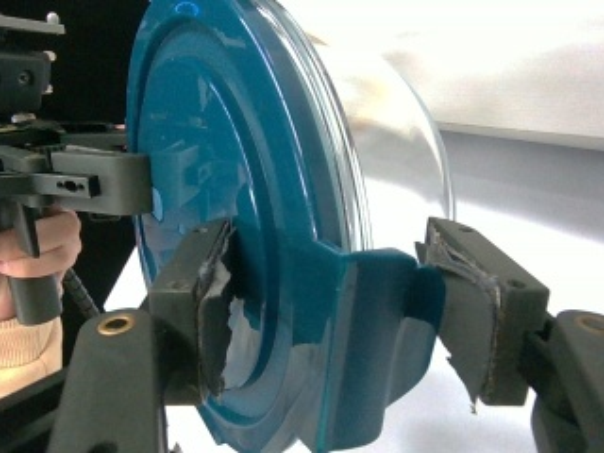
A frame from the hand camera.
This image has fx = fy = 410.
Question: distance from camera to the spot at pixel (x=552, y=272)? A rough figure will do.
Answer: 8 in.

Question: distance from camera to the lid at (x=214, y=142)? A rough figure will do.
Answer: 4 in.

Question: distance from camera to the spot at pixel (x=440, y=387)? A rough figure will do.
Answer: 8 in.

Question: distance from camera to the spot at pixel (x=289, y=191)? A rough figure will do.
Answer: 3 in.

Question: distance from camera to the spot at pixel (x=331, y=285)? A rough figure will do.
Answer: 3 in.

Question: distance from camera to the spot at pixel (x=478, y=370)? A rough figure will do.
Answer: 3 in.

